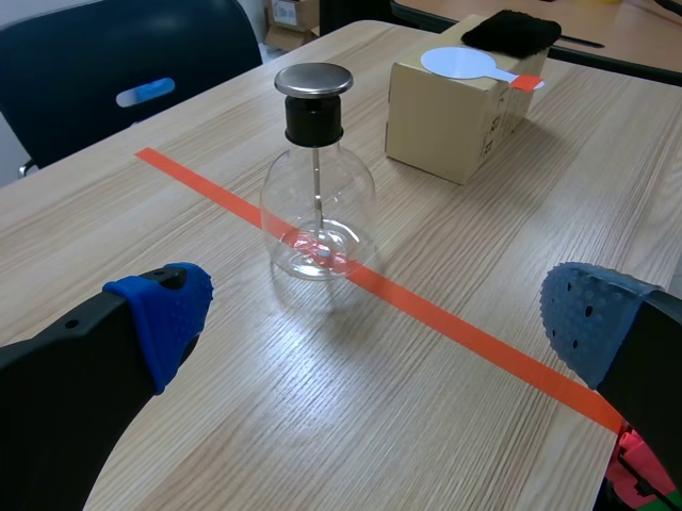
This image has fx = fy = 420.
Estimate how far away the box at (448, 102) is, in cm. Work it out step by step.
Physical size ≈ 13.3 cm
Endpoints: (411, 52), (488, 157)
Size in the image = √((488 - 411)² + (157 - 52)²) = 130 px
Distance = focal length · physical size / size in the image = 420 · 13.3 / 130 = 43.0 cm
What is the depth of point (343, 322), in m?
0.320
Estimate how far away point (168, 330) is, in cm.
9.4
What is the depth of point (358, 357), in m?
0.298
